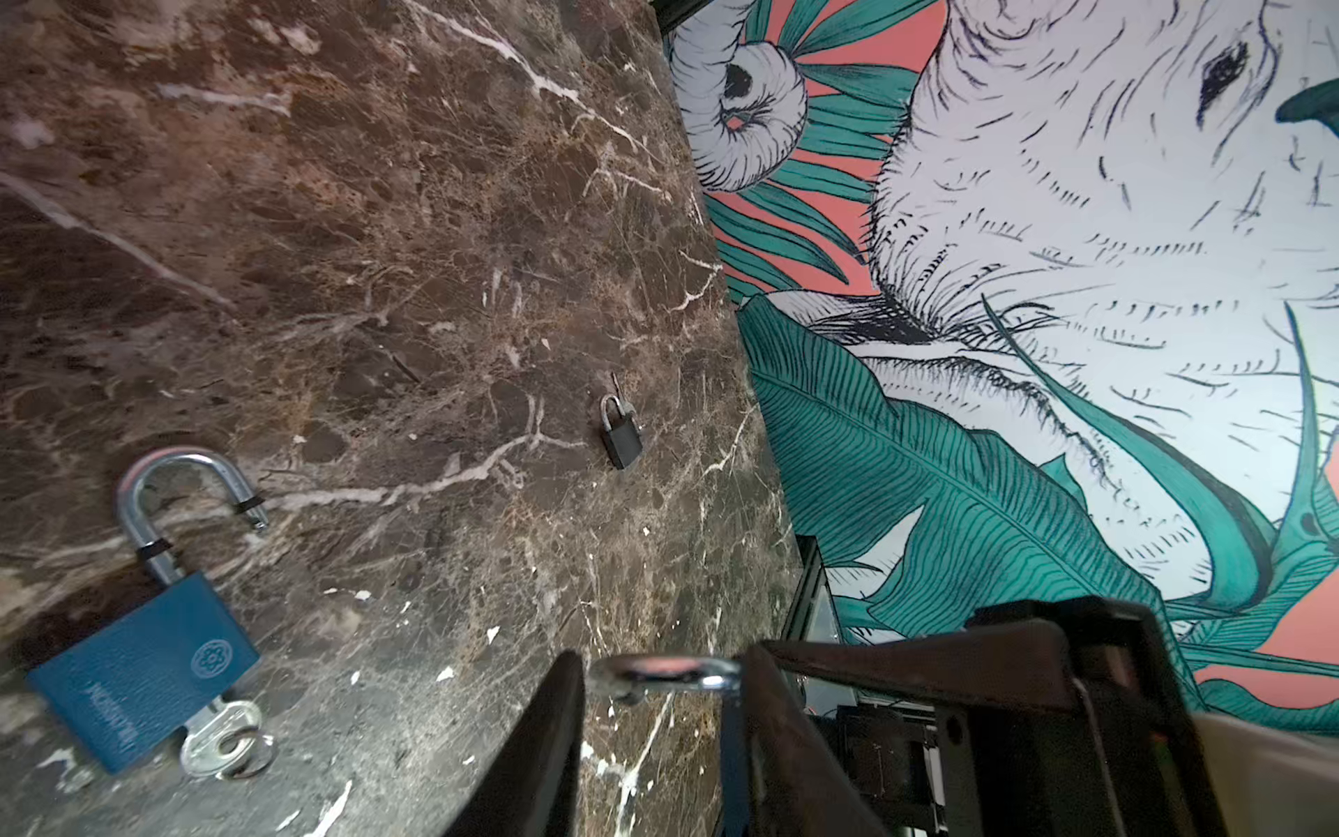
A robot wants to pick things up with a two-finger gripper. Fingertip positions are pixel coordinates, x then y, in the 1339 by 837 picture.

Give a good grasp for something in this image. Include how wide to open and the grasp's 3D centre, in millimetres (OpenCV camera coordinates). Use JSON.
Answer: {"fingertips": [[593, 464], [636, 409]], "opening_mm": 71, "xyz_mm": [-29, 22, 354]}

